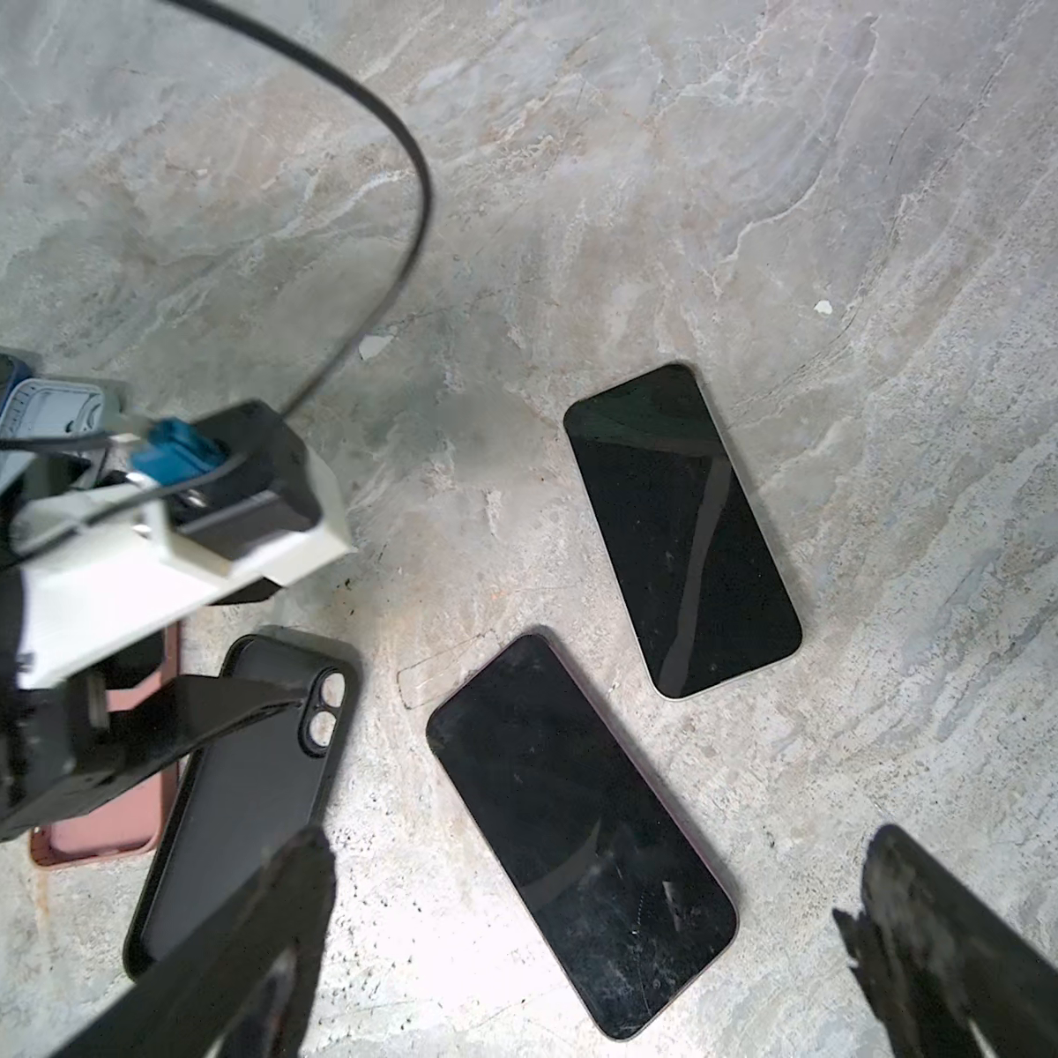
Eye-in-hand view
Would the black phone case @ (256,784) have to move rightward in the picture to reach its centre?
yes
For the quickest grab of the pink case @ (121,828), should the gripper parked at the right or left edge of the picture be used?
left
